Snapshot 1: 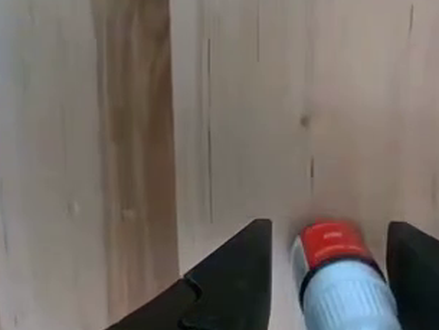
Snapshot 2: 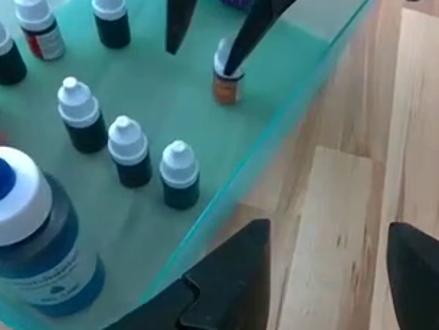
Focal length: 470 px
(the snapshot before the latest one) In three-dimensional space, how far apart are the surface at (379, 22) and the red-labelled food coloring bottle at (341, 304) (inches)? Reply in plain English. The distance is about 2.5 inches.
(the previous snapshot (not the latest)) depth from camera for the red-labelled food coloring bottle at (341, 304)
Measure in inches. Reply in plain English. Roughly 3.3 inches.
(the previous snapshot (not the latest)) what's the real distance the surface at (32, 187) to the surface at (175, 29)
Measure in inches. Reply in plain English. About 2.0 inches, straight-line.
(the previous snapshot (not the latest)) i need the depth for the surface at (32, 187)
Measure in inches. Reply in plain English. 4.6 inches, roughly.
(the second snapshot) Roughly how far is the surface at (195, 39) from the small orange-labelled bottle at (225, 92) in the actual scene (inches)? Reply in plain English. 2.2 inches or so.
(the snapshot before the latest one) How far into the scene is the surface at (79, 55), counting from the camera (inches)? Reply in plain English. Estimated at 4.3 inches.
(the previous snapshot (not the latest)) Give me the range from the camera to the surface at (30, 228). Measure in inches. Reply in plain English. About 4.7 inches.
